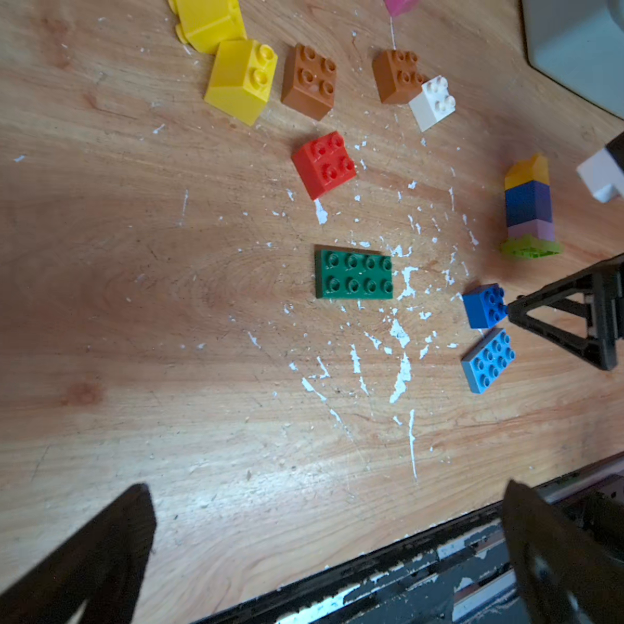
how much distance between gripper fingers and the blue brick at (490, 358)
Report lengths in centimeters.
27.7 centimeters

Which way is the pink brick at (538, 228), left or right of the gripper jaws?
Right

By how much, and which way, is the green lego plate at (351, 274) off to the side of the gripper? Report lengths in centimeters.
2.0 centimeters to the right

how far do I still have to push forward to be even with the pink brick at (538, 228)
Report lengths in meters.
0.286 meters

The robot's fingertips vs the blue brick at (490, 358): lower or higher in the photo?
Lower

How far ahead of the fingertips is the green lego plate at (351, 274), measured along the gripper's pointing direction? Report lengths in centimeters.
17.0 centimeters

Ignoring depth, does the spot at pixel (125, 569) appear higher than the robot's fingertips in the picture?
No

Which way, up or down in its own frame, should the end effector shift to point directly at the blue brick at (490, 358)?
Down

